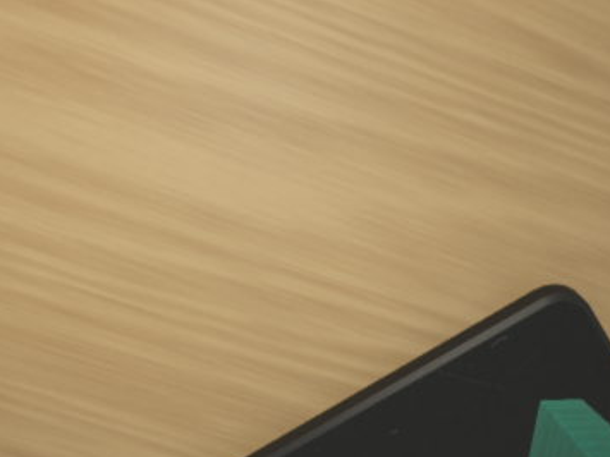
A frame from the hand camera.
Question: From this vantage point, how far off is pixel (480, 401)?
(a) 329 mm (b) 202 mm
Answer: b

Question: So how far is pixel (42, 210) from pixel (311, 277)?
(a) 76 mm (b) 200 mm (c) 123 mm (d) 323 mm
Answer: a

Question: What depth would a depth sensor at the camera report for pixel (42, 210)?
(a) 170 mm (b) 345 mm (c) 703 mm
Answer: a

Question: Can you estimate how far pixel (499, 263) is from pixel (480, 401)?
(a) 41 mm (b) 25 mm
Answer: a

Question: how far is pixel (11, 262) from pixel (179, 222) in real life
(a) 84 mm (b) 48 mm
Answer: b

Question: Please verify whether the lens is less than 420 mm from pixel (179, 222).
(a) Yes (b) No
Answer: a

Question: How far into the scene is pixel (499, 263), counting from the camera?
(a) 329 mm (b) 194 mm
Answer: b

